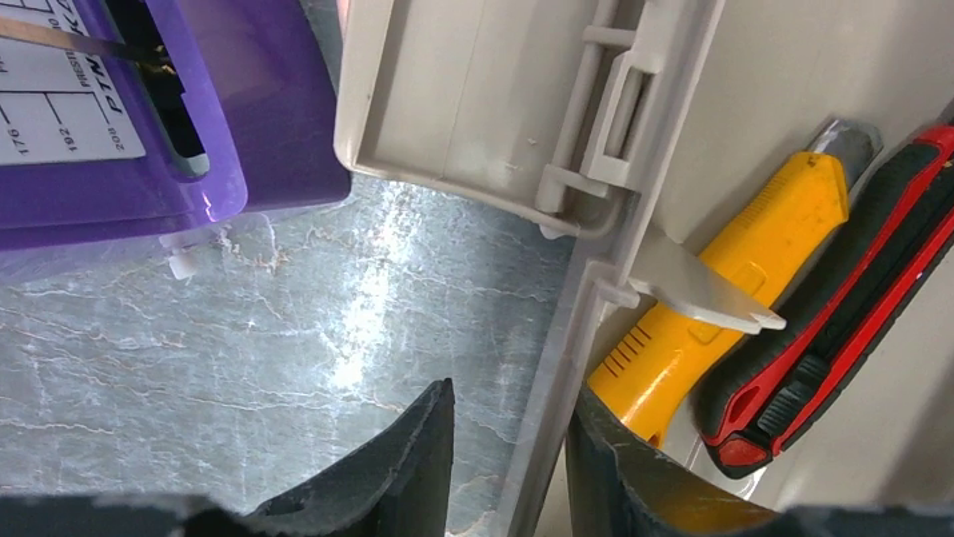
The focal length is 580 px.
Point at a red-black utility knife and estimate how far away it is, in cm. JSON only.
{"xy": [771, 386], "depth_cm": 19.2}
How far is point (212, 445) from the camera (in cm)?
23.6
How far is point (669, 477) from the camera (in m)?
0.086
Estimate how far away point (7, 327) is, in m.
0.218
